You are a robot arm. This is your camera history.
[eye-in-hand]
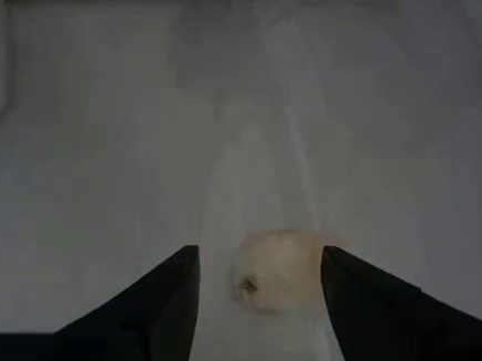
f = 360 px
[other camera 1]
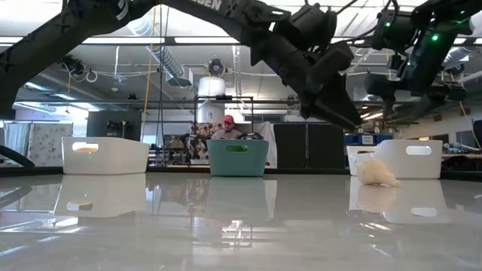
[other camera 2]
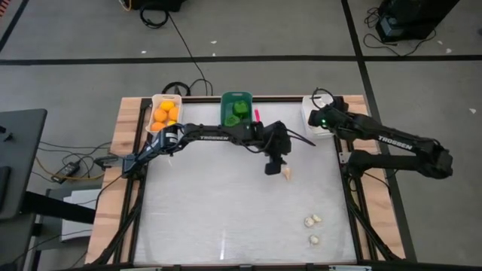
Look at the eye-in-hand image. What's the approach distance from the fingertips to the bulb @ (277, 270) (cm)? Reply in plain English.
7.9 cm from the fingertips.
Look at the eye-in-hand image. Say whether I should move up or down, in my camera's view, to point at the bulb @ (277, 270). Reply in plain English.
Down in the wrist-cam view.
